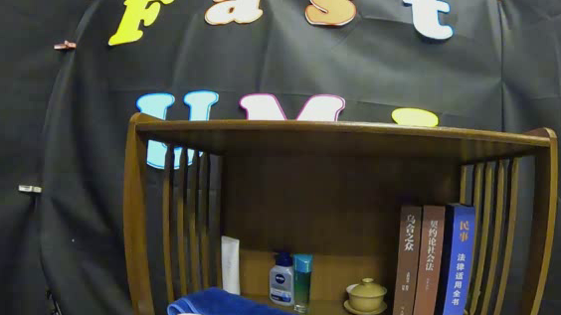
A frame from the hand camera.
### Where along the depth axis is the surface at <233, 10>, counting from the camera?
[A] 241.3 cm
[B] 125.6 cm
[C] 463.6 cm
B

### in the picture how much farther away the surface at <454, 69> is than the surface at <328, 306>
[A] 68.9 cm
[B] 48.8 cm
B

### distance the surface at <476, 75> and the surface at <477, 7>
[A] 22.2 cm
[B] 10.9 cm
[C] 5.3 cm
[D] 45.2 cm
D

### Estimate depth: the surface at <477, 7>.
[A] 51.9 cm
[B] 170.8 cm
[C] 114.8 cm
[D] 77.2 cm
C

